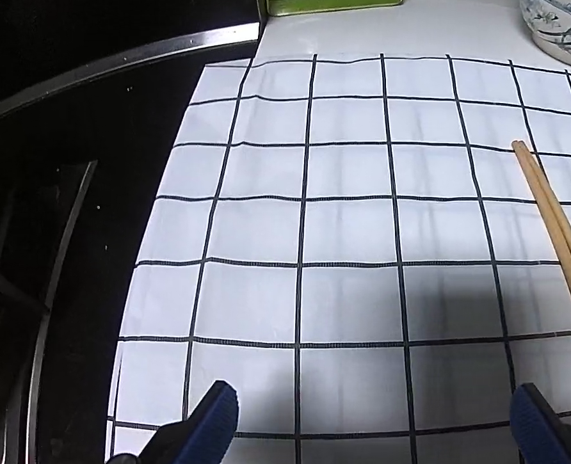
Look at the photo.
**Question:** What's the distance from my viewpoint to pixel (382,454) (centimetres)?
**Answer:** Roughly 13.6 centimeters.

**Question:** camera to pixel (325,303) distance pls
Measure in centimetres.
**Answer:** Roughly 17.5 centimeters.

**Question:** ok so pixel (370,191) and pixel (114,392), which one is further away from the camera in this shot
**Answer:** Pixel (370,191).

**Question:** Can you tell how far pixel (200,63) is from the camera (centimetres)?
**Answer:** Roughly 31.2 centimeters.

